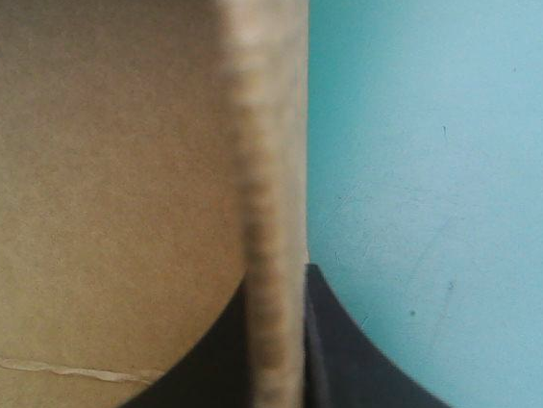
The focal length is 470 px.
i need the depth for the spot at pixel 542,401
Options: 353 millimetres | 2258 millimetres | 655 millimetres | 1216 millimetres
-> 353 millimetres
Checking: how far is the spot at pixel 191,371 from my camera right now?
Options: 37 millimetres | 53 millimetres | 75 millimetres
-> 75 millimetres
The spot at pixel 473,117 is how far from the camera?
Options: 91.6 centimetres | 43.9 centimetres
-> 43.9 centimetres
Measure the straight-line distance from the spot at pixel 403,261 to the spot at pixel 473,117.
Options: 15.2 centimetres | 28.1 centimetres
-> 15.2 centimetres
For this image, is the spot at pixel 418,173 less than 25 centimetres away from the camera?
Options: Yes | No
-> No
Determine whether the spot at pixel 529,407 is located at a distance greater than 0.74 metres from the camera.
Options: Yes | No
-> No
